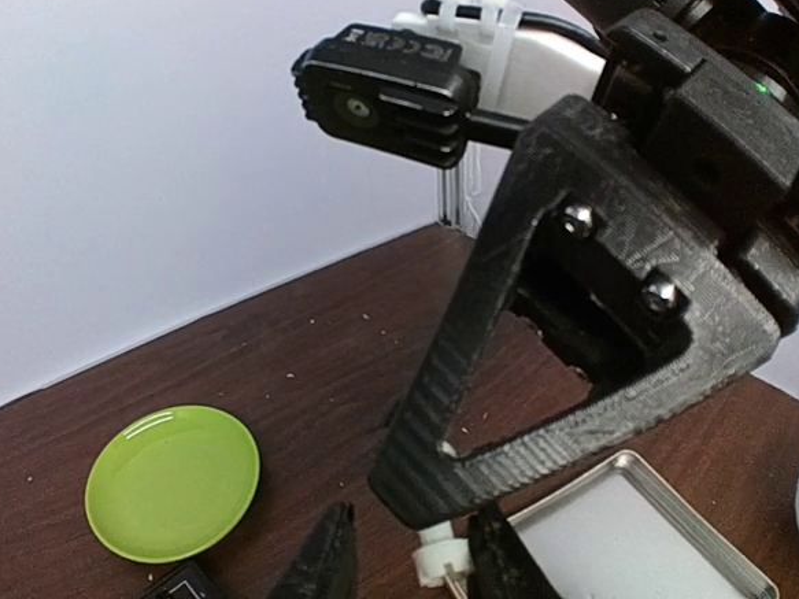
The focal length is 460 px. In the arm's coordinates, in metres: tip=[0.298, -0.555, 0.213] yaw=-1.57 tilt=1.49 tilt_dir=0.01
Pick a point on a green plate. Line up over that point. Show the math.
Green plate: at (173, 481)
Where the gripper would land: (412, 523)
Gap right in the picture ≈ -0.192 m
Gap up in the picture ≈ 0.136 m
Picture right, in the arm's axes = (cos(yaw), sin(yaw)) = (cos(-1.57), sin(-1.57)) = (0.001, -1.000)
Picture up, in the arm's axes = (-sin(yaw), cos(yaw)) = (1.000, 0.001)
Move = gap right × picture right + gap up × picture up = -0.192 × (0.001, -1.000) + 0.136 × (1.000, 0.001) = (0.136, 0.192) m
Goal = tip + move = (0.298, -0.555) + (0.136, 0.192) = (0.434, -0.363) m
Distance to move = √(0.136² + 0.192²) = 0.235 m
Lined up to begin with (within 0.02 m)? 0.235 ≥ 0.02, so no
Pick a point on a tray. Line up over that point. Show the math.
Tray: at (616, 536)
Where the gripper would land: (412, 523)
Gap right in the picture ≈ 0.132 m
Gap up in the picture ≈ 0.089 m, ignoring height (the point only appears below the landing spot because of the viewpoint)
Picture right, in the arm's axes = (cos(yaw), sin(yaw)) = (cos(-1.57), sin(-1.57)) = (0.001, -1.000)
Picture up, in the arm's axes = (-sin(yaw), cos(yaw)) = (1.000, 0.001)
Move = gap right × picture right + gap up × picture up = 0.132 × (0.001, -1.000) + 0.089 × (1.000, 0.001) = (0.089, -0.132) m
Goal = tip + move = (0.298, -0.555) + (0.089, -0.132) = (0.387, -0.687) m
Distance to move = √(0.089² + (-0.132)²) = 0.159 m
Lined up to begin with (within 0.02 m)? 0.159 ≥ 0.02, so no
